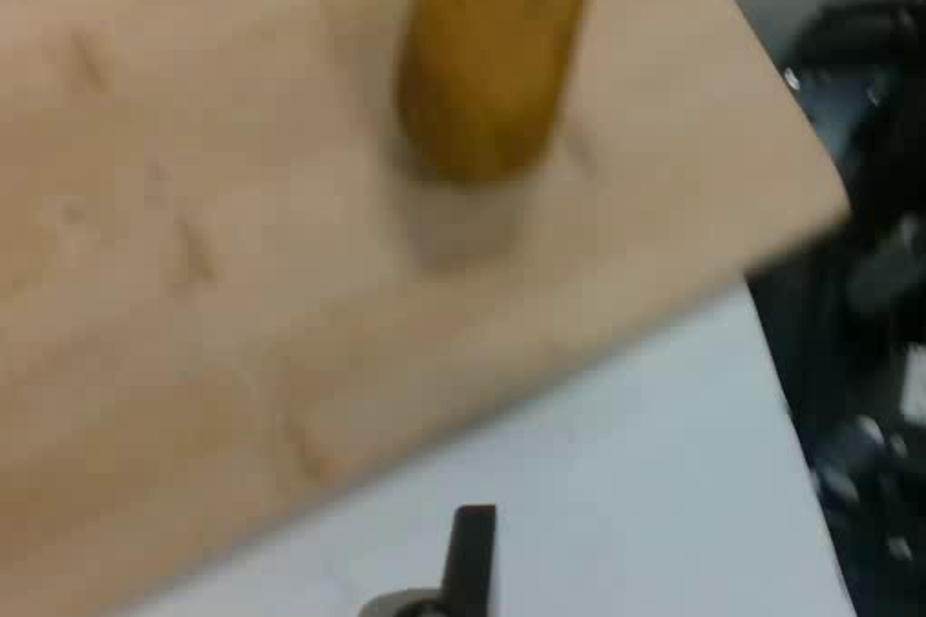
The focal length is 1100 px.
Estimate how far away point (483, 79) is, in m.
0.298
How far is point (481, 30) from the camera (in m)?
0.300
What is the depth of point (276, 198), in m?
0.347
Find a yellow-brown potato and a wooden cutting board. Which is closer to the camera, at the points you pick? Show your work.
Yellow-brown potato: pixel (494, 26), depth ~ 30.1 cm
Wooden cutting board: pixel (234, 309), depth ~ 33.9 cm
Compare the depths: 30.1 < 33.9
Closer: yellow-brown potato
